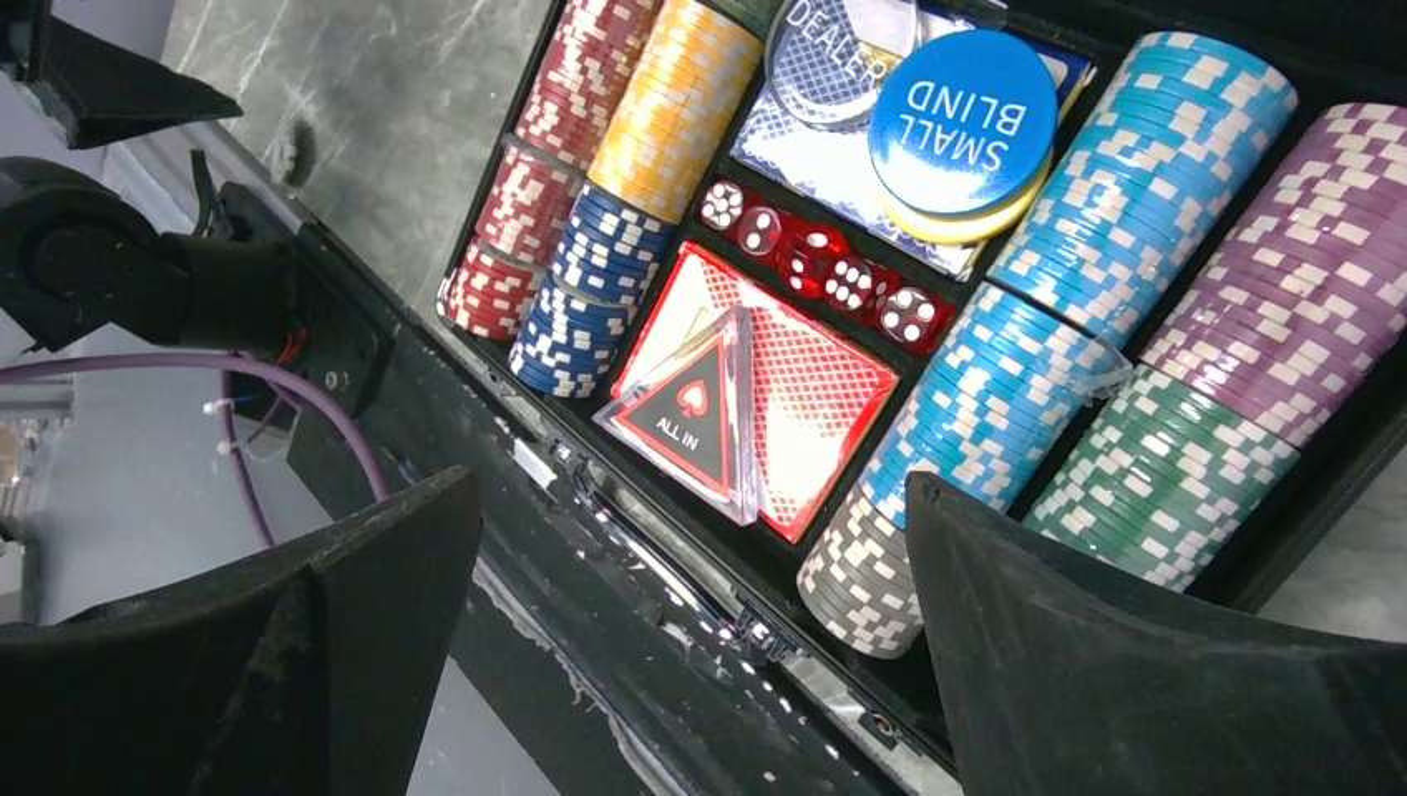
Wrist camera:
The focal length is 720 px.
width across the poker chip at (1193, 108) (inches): 1.5
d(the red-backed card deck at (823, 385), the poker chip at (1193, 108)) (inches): 4.6
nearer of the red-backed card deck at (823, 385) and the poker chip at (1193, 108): poker chip
